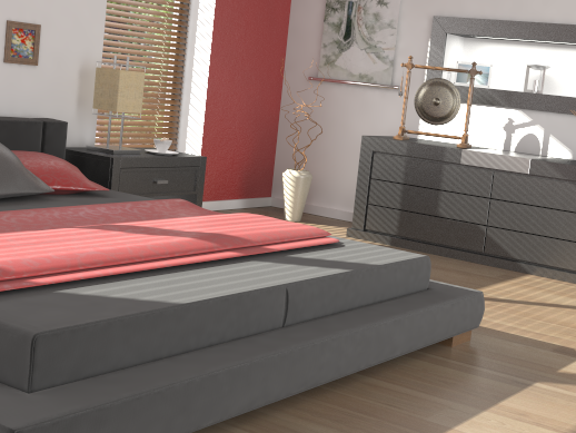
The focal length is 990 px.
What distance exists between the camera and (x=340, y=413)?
8.94ft

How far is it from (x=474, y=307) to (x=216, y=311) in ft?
4.36

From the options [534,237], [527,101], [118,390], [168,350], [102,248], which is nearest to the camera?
[118,390]

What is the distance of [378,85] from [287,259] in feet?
10.7

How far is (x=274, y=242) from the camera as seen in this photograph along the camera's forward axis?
11.0 feet

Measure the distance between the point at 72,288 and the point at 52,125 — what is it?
2.41 metres

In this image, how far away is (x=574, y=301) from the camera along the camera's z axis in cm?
461

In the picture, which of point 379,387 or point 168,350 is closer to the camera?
point 168,350

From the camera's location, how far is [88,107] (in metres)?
5.20

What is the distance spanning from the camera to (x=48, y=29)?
4.90 meters

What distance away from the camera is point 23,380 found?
211 centimetres

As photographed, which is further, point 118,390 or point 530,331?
point 530,331

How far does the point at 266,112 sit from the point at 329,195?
0.70 meters

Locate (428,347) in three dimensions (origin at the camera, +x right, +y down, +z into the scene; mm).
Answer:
(501, 466, 3510)

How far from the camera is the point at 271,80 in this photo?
6.65 meters

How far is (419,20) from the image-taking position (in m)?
6.13

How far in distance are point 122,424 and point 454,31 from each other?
4.38 meters

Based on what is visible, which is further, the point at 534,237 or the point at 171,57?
the point at 171,57

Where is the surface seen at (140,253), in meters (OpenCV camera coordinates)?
(-0.42, 0.10, 2.86)

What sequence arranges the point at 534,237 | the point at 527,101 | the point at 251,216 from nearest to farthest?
the point at 251,216
the point at 534,237
the point at 527,101

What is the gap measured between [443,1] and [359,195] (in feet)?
4.39

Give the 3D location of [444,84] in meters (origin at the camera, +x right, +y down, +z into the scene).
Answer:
(0.91, -0.77, 5.70)

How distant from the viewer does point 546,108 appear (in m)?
5.67
